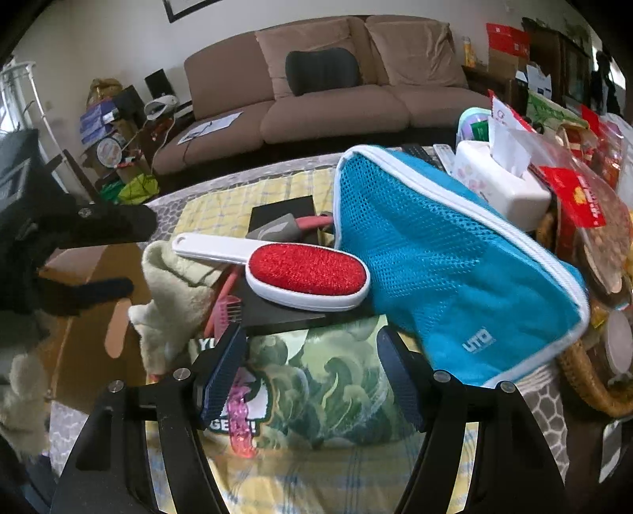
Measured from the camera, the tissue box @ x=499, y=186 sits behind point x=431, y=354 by 8.9 cm.
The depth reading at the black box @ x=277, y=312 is 22.0 cm.
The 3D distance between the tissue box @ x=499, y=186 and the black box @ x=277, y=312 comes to 35.4 cm.
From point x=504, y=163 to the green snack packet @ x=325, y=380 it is 40.2 cm.
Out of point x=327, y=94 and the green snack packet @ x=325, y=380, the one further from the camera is point x=327, y=94.
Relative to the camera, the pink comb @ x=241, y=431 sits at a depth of 18.6 cm.
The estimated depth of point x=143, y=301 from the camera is 25.8 cm.
